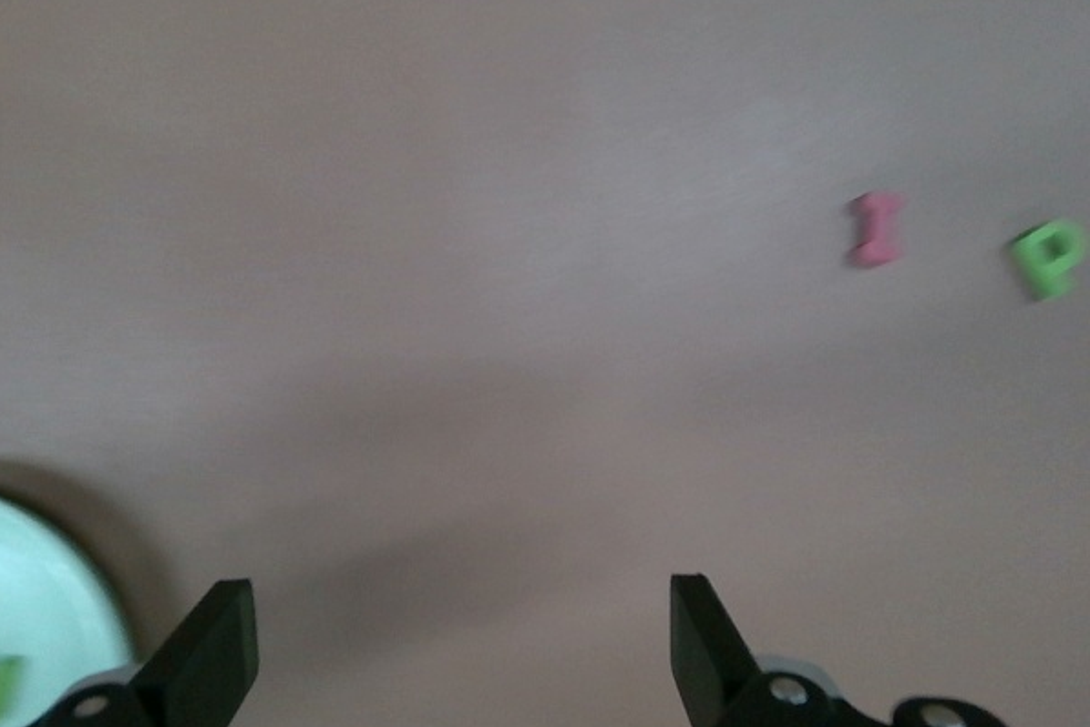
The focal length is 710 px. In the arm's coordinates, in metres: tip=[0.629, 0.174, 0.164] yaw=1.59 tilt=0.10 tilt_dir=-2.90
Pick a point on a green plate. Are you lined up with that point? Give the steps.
Green plate: pixel (22, 620)
Where the gripper would land: (492, 448)
Offset right in the image ≈ -0.223 m
Offset up in the image ≈ -0.079 m
Image right, in the arm's axes = (cos(yaw), sin(yaw)) = (cos(1.59), sin(1.59)) = (-0.019, 1.000)
Image up, in the arm's axes = (-sin(yaw), cos(yaw)) = (-1.000, -0.019)
Move = offset right × image right + offset up × image up = -0.223 × (-0.019, 1.000) + (-0.079) × (-1.000, -0.019) = (0.083, -0.221) m
Goal = tip + move = (0.629, 0.174) + (0.083, -0.221) = (0.712, -0.047) m
Distance to move = √(0.083² + (-0.221)²) = 0.236 m
Lined up (within 0.02 m)? 0.236 ≥ 0.02, so no
